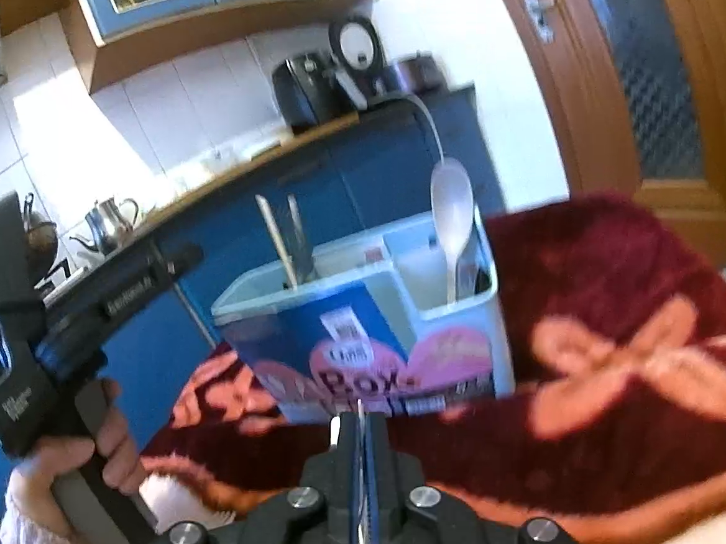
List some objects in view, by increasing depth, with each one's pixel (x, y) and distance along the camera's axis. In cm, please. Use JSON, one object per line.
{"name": "white spoon", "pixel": [452, 198], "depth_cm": 22.1}
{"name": "blue wall cabinet", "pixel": [153, 356], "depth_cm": 63.5}
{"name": "silver kettle", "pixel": [110, 229], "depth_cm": 86.6}
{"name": "black air fryer", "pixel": [308, 93], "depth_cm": 99.7}

